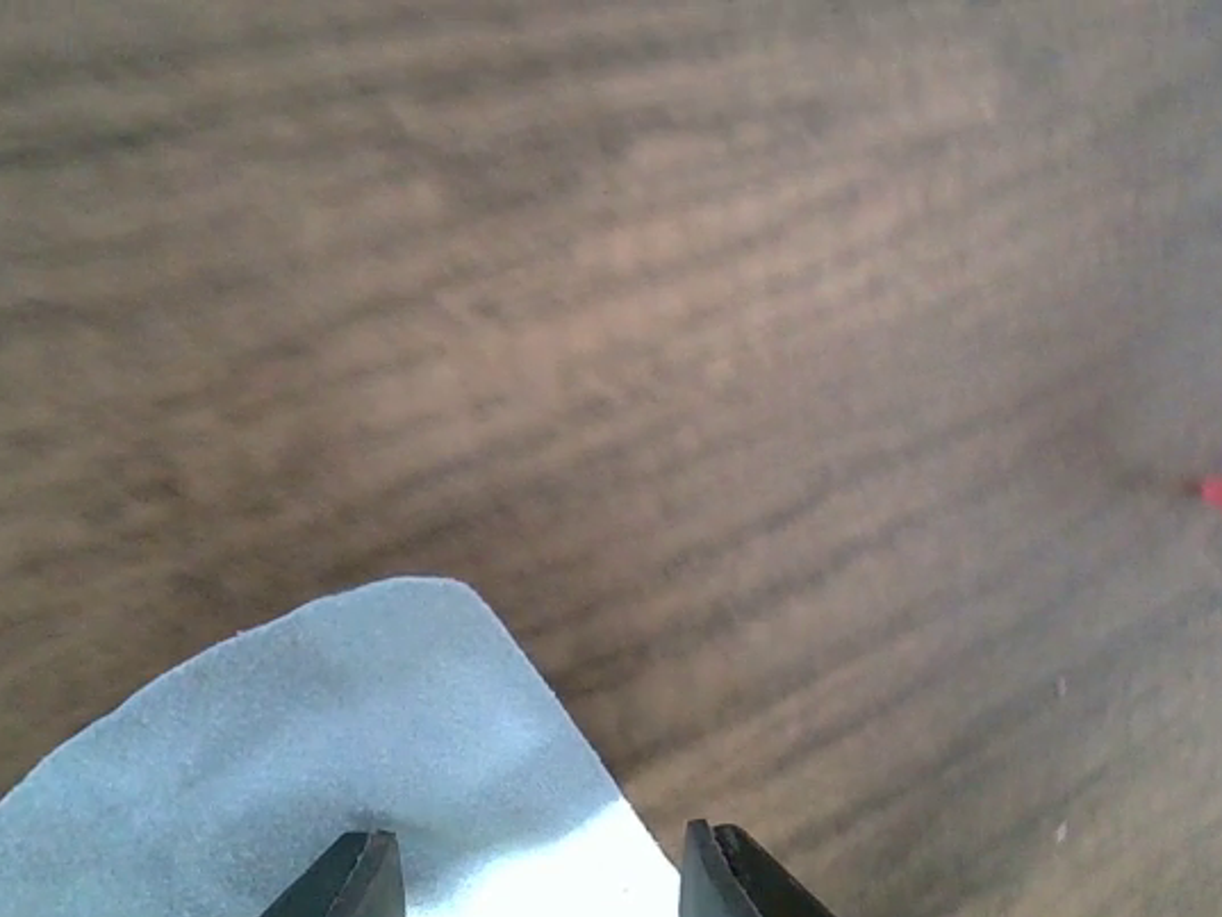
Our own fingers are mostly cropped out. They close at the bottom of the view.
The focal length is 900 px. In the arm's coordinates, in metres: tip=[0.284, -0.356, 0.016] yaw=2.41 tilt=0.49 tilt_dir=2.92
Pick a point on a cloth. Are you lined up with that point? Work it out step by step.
Cloth: at (387, 706)
Going straight down, the gripper lands at: (510, 840)
Offset right in the image: about -0.014 m
Offset up in the image: about 0.018 m
Image right, in the arm's axes = (cos(yaw), sin(yaw)) = (cos(2.41), sin(2.41)) = (-0.744, 0.668)
Image up, in the arm's axes = (-sin(yaw), cos(yaw)) = (-0.668, -0.744)
Move = offset right * image right + offset up * image up = -0.014 * (-0.744, 0.668) + 0.018 * (-0.668, -0.744) = (-0.002, -0.023) m
Goal = tip + move = (0.284, -0.356) + (-0.002, -0.023) = (0.282, -0.379) m
Distance to move = sqrt((-0.002)^2 + (-0.023)^2) = 0.023 m
Lined up (within 0.02 m)? 0.023 >= 0.02, so no
